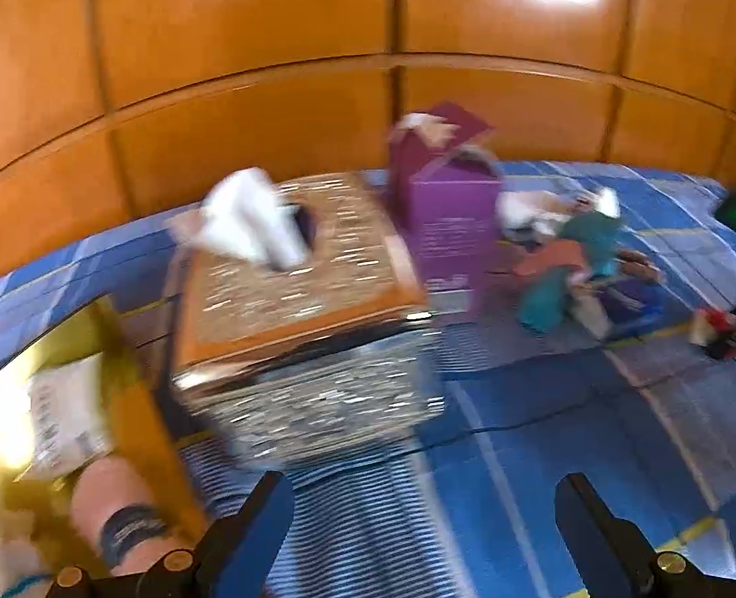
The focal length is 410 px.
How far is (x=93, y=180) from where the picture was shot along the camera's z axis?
0.480 m

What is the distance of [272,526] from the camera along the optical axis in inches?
3.58

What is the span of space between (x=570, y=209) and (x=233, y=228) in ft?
1.185

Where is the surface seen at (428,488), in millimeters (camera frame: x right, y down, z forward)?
(31, 100, 202)

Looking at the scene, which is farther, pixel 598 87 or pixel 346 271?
pixel 598 87

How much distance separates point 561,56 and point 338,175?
19.37 inches

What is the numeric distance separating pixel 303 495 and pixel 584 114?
0.692 metres

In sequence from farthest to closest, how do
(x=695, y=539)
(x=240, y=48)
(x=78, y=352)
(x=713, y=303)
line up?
1. (x=240, y=48)
2. (x=713, y=303)
3. (x=78, y=352)
4. (x=695, y=539)

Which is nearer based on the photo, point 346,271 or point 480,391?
point 346,271

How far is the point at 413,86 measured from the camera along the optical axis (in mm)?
520

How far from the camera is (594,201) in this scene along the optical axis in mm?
397

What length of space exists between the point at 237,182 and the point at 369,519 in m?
0.181

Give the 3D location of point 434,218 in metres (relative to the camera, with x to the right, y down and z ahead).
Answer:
(0.040, -0.050, 0.249)

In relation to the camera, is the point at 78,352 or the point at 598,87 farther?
the point at 598,87

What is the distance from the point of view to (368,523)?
19.1 centimetres

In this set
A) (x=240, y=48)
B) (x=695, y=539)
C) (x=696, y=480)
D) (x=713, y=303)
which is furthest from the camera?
(x=240, y=48)

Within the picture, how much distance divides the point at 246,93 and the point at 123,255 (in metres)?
0.251

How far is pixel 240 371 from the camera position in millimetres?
163

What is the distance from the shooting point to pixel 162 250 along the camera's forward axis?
17.08 inches

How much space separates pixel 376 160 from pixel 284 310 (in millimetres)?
458

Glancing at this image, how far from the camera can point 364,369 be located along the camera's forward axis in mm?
176

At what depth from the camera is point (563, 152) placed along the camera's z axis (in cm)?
62.4

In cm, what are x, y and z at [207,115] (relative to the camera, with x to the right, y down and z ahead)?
(-21.5, -24.7, 48.1)
